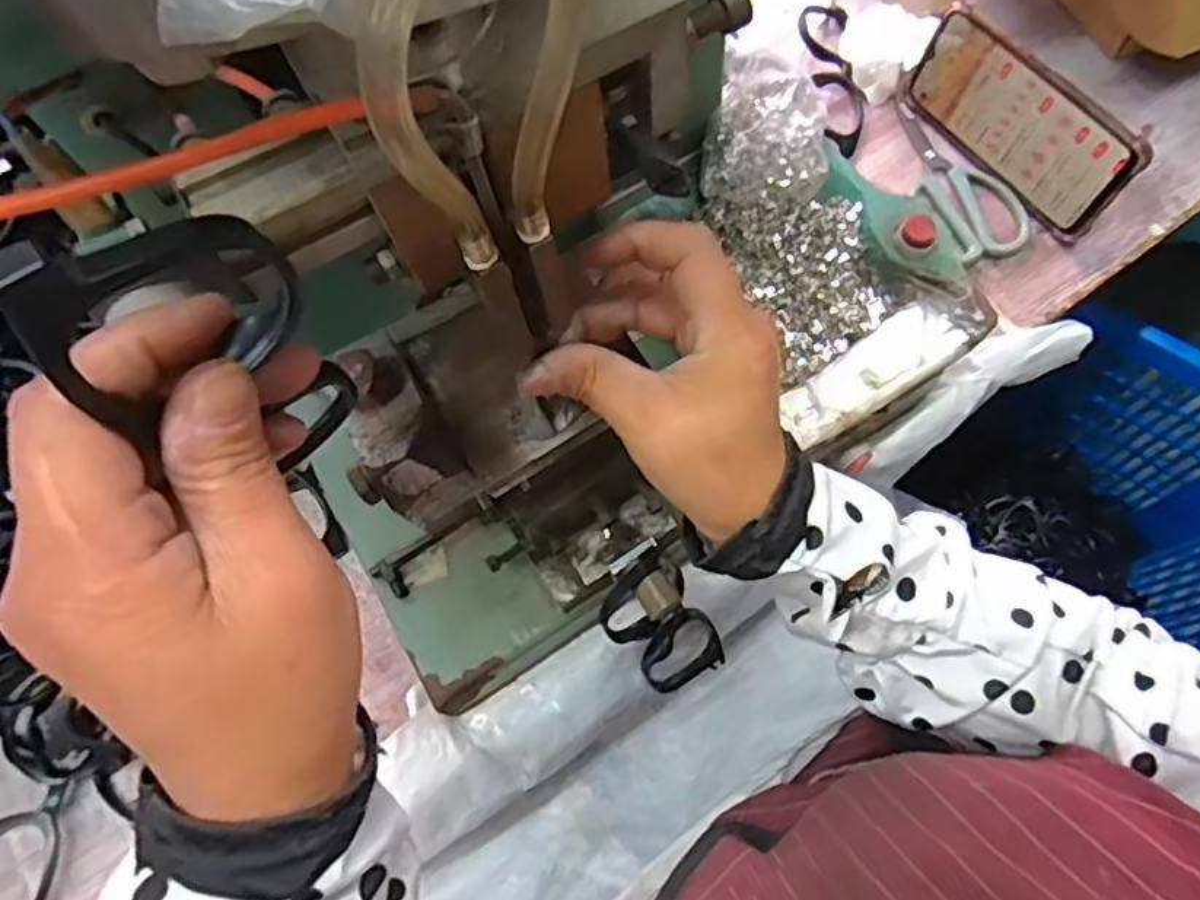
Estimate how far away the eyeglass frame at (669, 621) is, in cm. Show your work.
Edges: (621, 567), (692, 682)
True size parallel to the image plane ≈ 7.0 cm
Size in pixels = √((692 − 621)² + (682 − 567)²) = 135 px
Focal length ≈ 810 px
Distance from the camera = focal length × true size ÷ size in pixels = 810 × 7.0 ÷ 135 = 42.0 cm
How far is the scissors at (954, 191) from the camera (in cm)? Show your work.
Edges: (900, 98), (1004, 260)
True size parallel to the image plane ≈ 13.7 cm
Size in pixels = √((1004 − 900)² + (260 − 98)²) = 193 px
Distance from the camera = focal length × true size ÷ size in pixels = 810 × 13.7 ÷ 193 = 57.5 cm
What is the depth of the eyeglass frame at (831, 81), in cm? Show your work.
Edges: (817, 4), (853, 157)
True size parallel to the image plane ≈ 11.7 cm
Size in pixels = √((853 − 817)² + (157 − 4)²) = 157 px
Distance from the camera = focal length × true size ÷ size in pixels = 810 × 11.7 ÷ 157 = 60.4 cm
